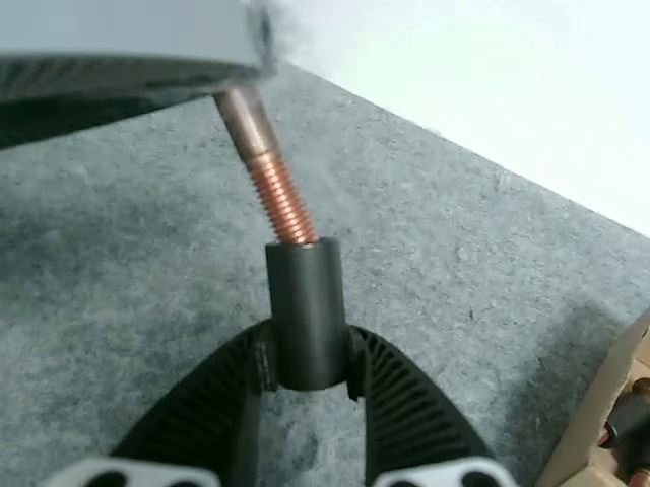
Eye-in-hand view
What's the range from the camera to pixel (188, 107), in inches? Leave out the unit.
16
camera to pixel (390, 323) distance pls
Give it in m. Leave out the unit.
0.27
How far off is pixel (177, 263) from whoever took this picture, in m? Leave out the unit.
0.27
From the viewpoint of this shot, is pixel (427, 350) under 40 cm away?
yep
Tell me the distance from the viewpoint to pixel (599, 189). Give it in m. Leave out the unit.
0.42
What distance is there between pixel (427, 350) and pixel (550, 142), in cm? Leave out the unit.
27
